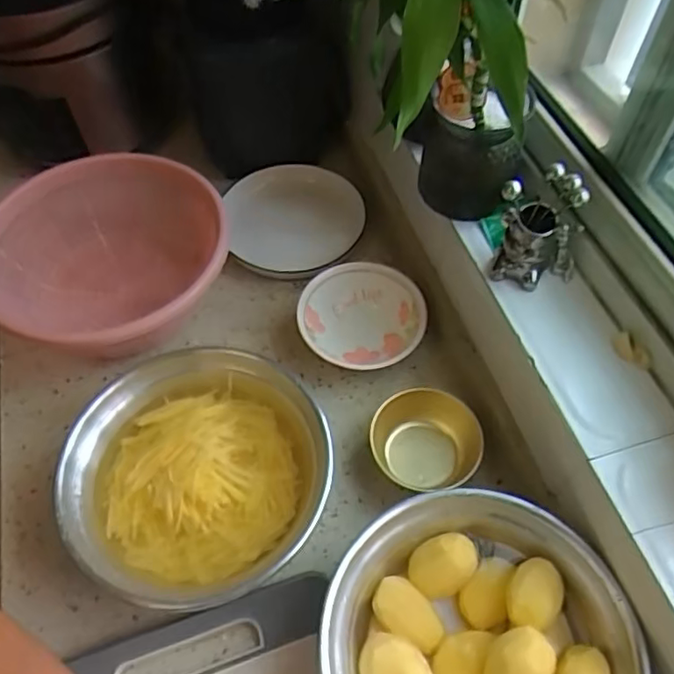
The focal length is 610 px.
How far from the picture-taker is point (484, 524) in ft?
1.877

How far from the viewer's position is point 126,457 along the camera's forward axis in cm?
63.3

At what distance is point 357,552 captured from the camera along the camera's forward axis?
0.531m

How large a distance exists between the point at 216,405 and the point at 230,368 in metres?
0.043

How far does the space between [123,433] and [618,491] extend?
0.476 meters

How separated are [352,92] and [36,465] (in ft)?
2.054

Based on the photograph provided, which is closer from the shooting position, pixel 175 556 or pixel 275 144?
pixel 175 556

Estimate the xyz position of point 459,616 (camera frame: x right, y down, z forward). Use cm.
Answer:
(11.5, 26.3, 57.2)

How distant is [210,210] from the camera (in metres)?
0.782

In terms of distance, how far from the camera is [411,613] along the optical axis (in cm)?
54.9

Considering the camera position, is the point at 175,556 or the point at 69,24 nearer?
the point at 175,556

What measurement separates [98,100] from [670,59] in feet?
2.230

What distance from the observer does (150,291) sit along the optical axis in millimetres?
816

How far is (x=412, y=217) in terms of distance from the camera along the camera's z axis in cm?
74.8

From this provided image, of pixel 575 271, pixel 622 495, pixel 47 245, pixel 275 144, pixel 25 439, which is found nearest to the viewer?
pixel 622 495

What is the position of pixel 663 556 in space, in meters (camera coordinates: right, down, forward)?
(0.255, 0.172, 0.475)

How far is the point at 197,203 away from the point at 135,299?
0.154 metres

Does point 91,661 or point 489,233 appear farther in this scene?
point 489,233

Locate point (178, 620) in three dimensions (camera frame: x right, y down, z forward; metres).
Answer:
(-0.145, 0.260, 0.557)

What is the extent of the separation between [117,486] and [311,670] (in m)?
0.253

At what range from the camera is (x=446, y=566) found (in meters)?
0.559

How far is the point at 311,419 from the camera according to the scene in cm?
64.5

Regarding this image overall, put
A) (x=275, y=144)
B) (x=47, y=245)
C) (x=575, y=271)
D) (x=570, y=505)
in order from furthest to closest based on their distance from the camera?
(x=275, y=144)
(x=47, y=245)
(x=575, y=271)
(x=570, y=505)
